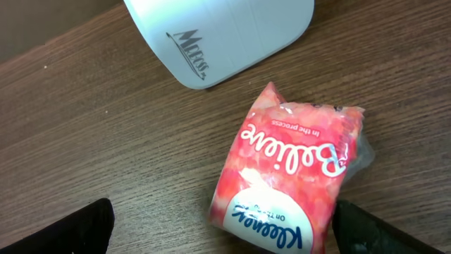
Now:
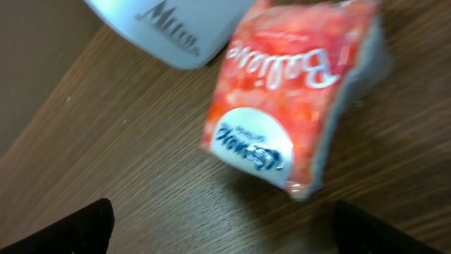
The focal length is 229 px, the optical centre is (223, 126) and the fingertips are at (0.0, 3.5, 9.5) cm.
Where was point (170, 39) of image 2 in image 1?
[187, 60]
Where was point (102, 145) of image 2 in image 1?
[73, 127]
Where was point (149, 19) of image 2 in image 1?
[177, 39]
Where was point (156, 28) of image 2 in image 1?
[180, 48]
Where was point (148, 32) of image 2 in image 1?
[171, 48]
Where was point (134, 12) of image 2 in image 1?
[166, 29]
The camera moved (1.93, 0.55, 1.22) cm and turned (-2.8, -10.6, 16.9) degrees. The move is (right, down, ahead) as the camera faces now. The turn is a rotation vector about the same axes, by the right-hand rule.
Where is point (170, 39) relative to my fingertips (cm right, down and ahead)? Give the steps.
Same point in image 1: (187, 60)
Lens distortion: small
With the camera's turn undone = (187, 60) rotated by (2.8, 10.6, -16.9) degrees = (210, 56)
Shift in x = 210 - 170 = 40 px
Pixels from centre = 210 - 223 = -13 px
Depth = (focal length × move right - pixels from centre × move ahead) / shift = (229 × 1.93 - (-13) × 1.22) / 40 = (441.97 - (-15.86)) / 40 = 457.83 / 40 = 11.4 cm
Right of the camera = (x - centre x) × depth / focal length = (170 - 223) × 11.4 / 229 = -2.6 cm
Down from the camera = (y - centre y) × depth / focal length = (39 - 126) × 11.4 / 229 = -4.3 cm
From the fingertips = (right, down, depth) - fingertips = (-2.6, -4.3, 11.4) - (0.0, 3.5, 9.5) = (-2.6, -7.8, 1.9) cm
Between the fingers? no
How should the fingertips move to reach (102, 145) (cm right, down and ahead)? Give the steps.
Same point in image 1: (73, 127)
Lens distortion: small
With the camera's turn undone = (73, 127) rotated by (2.8, 10.6, -16.9) degrees = (132, 150)
Shift in x = 132 - 102 = 30 px
Pixels from centre = 132 - 223 = -91 px
Depth = (focal length × move right - pixels from centre × move ahead) / shift = (229 × 1.93 - (-91) × 1.22) / 30 = (441.97 - (-111.02)) / 30 = 552.99 / 30 = 18.4 cm
Right of the camera = (x - centre x) × depth / focal length = (102 - 223) × 18.4 / 229 = -9.7 cm
Down from the camera = (y - centre y) × depth / focal length = (145 - 126) × 18.4 / 229 = 1.5 cm
From the fingertips = (right, down, depth) - fingertips = (-9.7, 1.5, 18.4) - (0.0, 3.5, 9.5) = (-9.7, -2.0, 8.9) cm
Between the fingers? no
